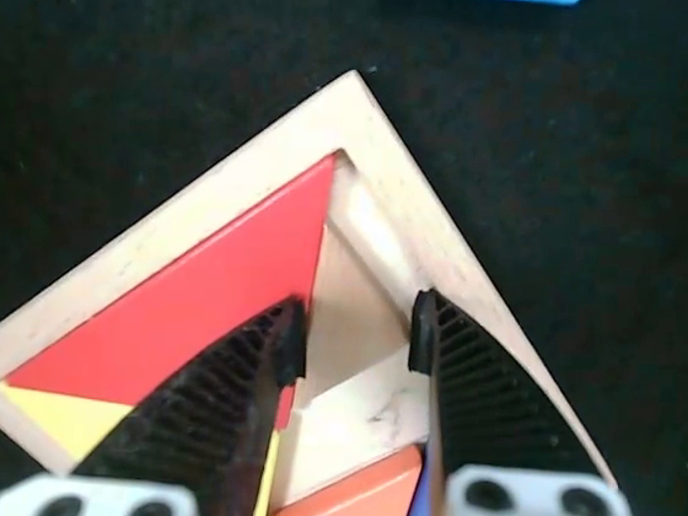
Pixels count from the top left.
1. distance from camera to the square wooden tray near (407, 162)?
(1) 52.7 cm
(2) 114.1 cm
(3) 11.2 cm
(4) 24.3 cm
3
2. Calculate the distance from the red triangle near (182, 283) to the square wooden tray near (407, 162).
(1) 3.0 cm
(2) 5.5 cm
2
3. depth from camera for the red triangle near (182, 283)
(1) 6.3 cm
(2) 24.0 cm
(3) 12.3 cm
3
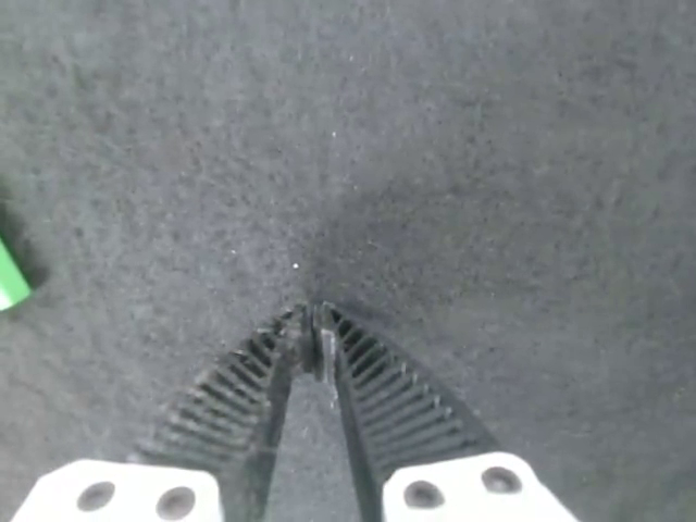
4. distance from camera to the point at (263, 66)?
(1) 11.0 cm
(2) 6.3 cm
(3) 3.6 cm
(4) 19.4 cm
1
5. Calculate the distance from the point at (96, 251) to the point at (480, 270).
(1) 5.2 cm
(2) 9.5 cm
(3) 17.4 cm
2
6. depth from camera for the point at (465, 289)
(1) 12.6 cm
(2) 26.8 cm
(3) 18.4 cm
1
